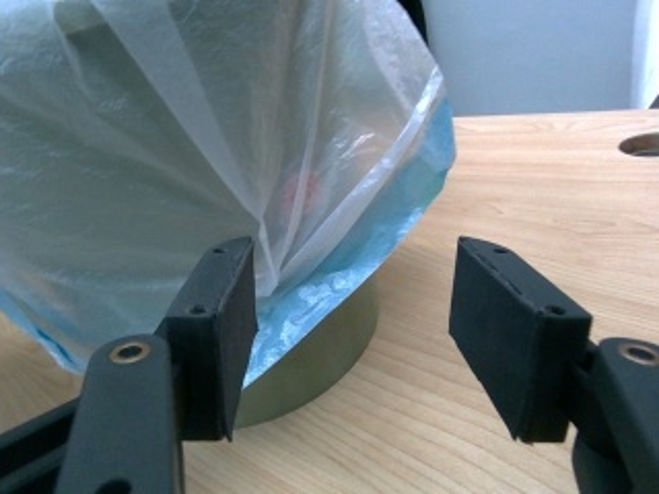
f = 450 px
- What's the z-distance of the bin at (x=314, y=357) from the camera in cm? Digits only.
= 22.7
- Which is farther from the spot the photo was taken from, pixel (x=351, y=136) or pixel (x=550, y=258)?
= pixel (x=550, y=258)
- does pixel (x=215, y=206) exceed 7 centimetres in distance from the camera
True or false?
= true
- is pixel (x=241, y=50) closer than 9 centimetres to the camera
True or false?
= false
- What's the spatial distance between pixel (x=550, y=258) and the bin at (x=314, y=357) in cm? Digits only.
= 16.4
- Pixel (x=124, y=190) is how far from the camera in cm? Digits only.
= 16.4
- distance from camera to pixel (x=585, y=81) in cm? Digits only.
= 159.1
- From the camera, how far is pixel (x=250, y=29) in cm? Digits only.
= 14.1
